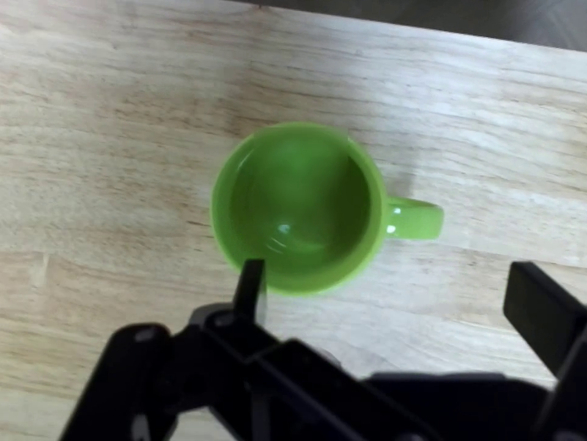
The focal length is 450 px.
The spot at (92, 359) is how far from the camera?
33.6 cm
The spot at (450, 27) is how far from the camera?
103.3 cm
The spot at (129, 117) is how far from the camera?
31.1 cm
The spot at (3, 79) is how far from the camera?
31.3 cm
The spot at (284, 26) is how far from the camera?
29.6 cm
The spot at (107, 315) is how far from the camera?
33.0 cm
